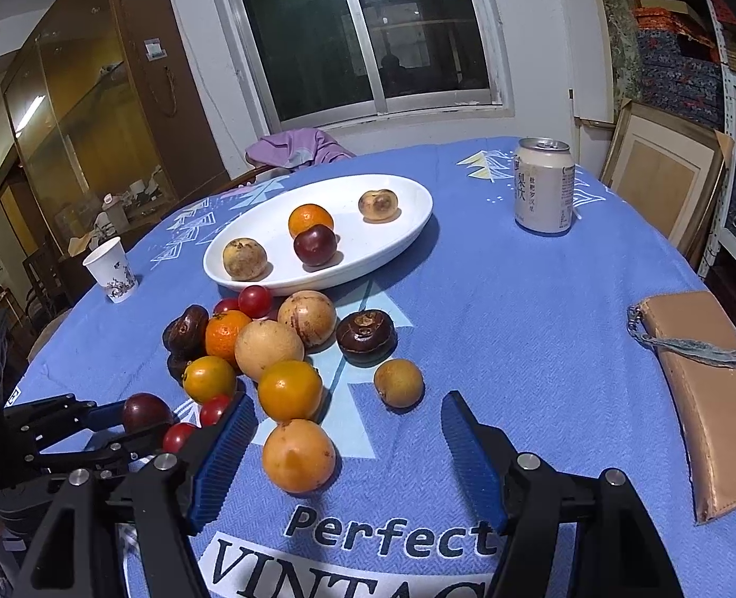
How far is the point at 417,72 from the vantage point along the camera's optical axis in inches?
47.00

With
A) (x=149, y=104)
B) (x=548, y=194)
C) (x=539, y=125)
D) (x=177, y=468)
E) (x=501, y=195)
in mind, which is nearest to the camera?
(x=177, y=468)

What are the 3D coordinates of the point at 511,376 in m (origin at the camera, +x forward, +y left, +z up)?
(0.180, -0.087, -0.046)

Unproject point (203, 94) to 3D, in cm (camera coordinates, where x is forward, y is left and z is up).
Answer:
(119.1, 77.0, 100.0)

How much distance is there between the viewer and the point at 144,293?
38.6cm

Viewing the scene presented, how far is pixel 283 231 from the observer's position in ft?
1.32

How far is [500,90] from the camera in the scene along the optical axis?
114.8 centimetres

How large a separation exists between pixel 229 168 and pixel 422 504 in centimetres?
168.3

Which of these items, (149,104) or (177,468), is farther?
(149,104)

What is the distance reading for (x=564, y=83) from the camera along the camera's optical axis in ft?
3.20

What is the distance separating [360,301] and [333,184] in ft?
0.79

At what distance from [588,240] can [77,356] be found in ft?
2.03

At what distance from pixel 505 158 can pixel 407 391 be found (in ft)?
1.52

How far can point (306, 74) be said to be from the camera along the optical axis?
1.27m

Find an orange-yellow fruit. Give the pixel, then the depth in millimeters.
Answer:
(298, 456), 139 millimeters

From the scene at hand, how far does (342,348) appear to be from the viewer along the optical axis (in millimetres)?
211

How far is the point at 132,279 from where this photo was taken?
0.40 meters

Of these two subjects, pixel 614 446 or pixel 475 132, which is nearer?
pixel 614 446
